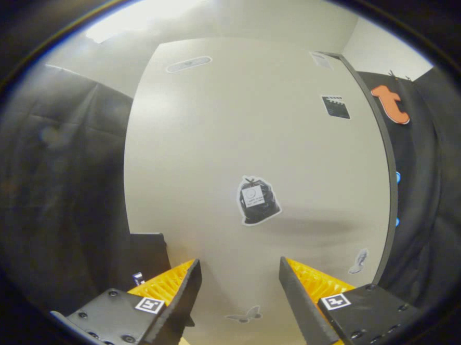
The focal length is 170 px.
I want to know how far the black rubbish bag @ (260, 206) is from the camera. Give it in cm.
Approx. 15.3 cm
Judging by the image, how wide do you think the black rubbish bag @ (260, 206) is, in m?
Approx. 0.033 m
